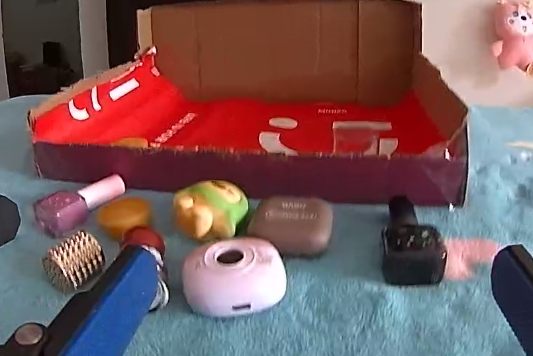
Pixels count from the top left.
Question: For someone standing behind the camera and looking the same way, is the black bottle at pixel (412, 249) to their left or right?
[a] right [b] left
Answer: a

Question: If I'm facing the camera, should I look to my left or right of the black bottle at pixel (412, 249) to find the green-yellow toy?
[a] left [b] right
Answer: b

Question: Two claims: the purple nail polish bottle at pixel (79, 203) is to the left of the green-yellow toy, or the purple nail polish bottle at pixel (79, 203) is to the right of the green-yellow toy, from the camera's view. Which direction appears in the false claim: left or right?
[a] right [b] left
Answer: a

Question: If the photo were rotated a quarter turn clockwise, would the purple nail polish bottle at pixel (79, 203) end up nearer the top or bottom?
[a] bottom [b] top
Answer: b

